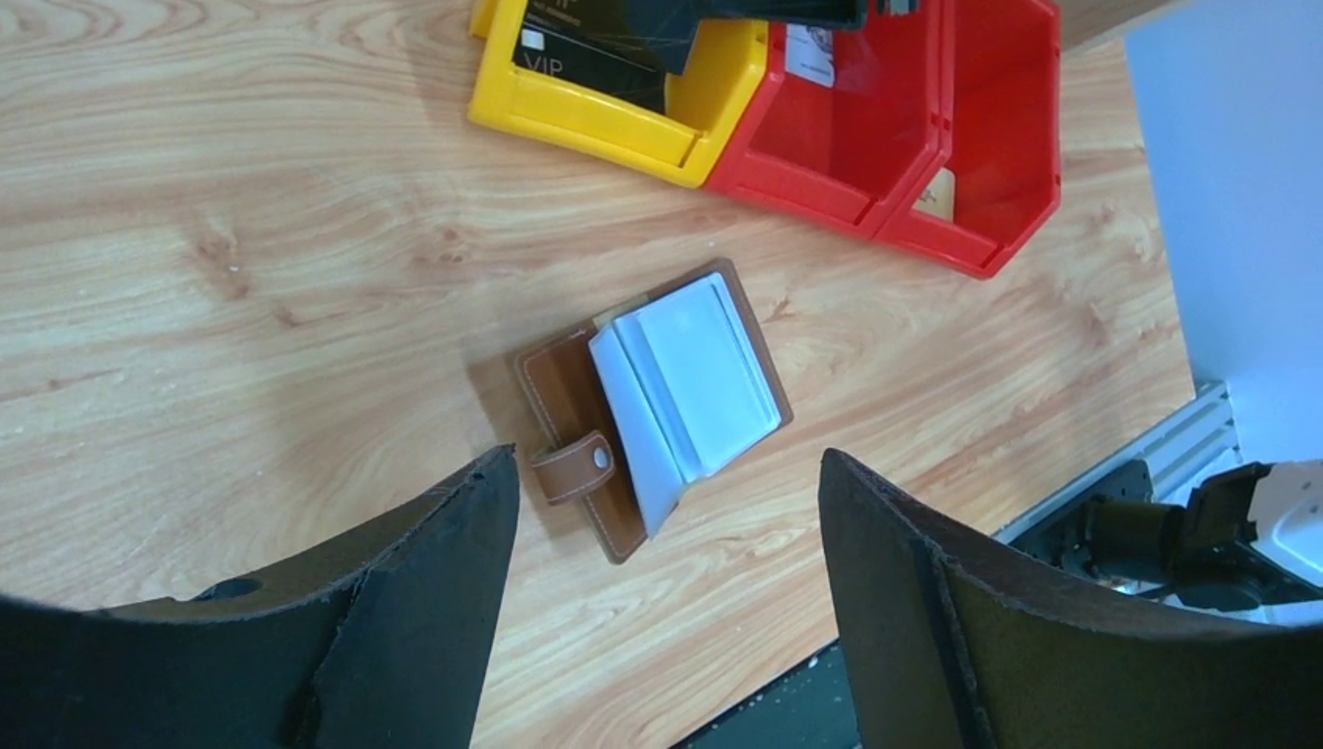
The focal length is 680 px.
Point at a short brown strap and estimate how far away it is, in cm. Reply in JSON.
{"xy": [576, 464], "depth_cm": 28.0}
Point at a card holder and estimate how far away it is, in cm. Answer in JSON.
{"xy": [654, 411], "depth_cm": 34.5}
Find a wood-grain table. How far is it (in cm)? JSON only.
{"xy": [236, 233], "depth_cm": 26.7}
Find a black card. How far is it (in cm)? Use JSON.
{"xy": [582, 58], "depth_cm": 34.4}
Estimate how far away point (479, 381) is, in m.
0.313
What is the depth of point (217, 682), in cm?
5.1
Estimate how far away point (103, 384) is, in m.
0.242
